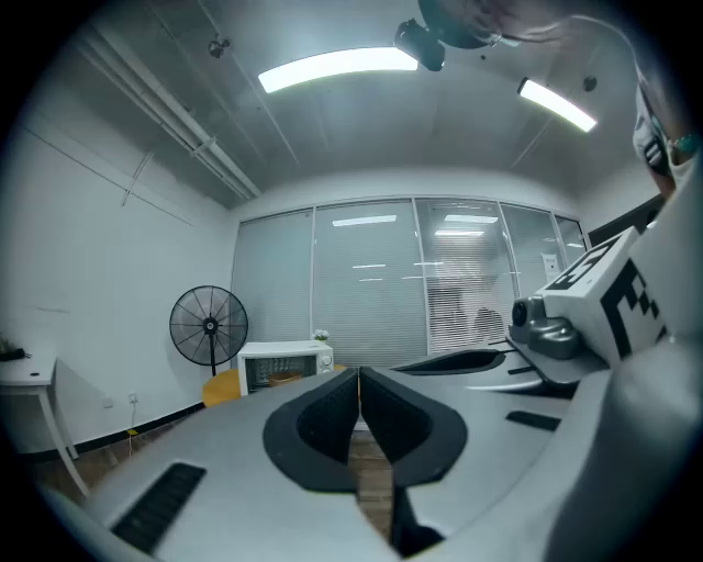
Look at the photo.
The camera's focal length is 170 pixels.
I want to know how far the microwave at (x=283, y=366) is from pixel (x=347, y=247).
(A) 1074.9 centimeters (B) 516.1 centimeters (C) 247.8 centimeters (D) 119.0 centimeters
(D)
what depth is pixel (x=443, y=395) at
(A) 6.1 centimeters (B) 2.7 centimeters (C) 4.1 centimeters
(A)
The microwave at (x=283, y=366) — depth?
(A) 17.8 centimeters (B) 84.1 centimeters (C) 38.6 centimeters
(B)
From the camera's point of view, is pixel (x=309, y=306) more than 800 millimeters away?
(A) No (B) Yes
(B)
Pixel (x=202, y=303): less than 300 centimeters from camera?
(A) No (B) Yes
(B)
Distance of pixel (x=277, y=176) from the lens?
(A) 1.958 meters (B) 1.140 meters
(A)
